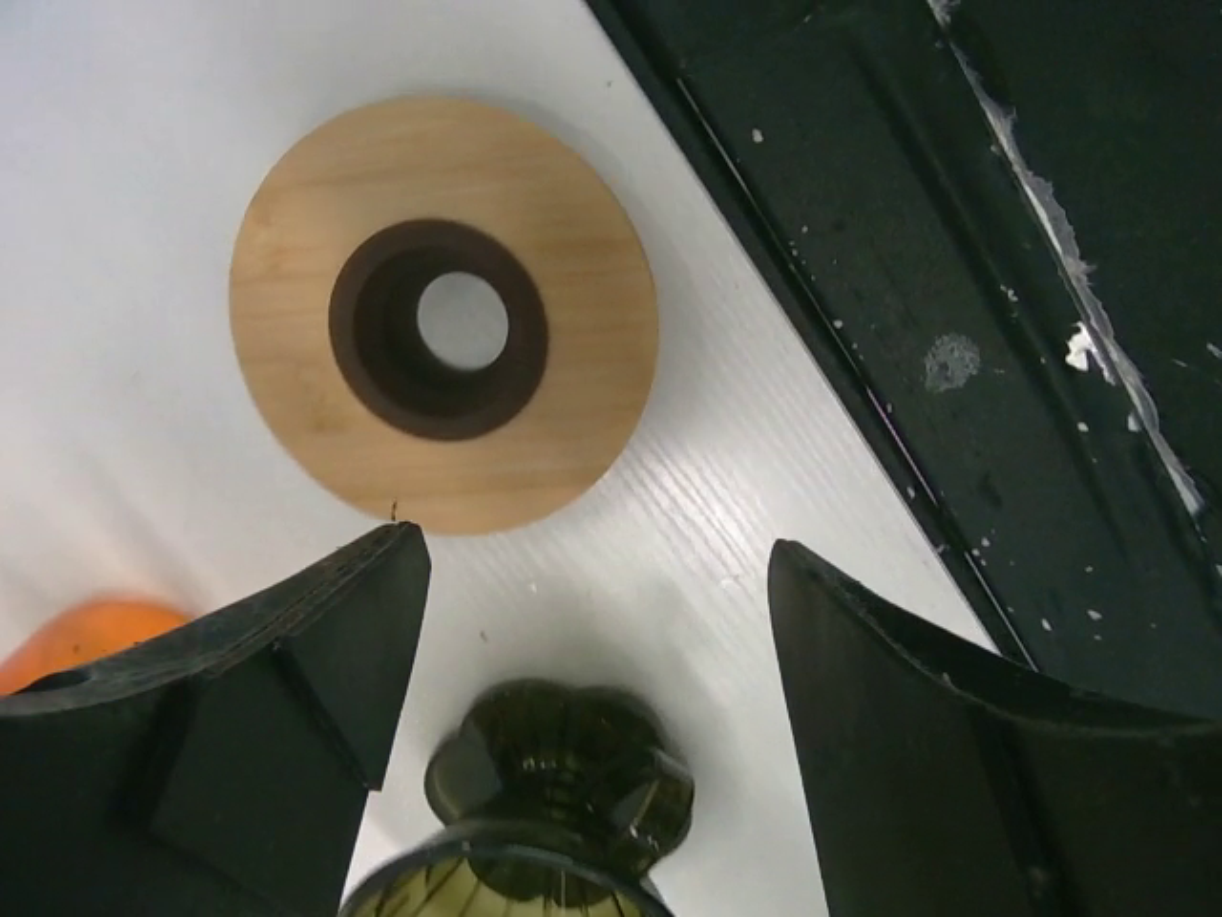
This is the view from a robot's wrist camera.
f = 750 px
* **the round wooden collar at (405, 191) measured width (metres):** 0.118
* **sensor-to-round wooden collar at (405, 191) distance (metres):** 0.192
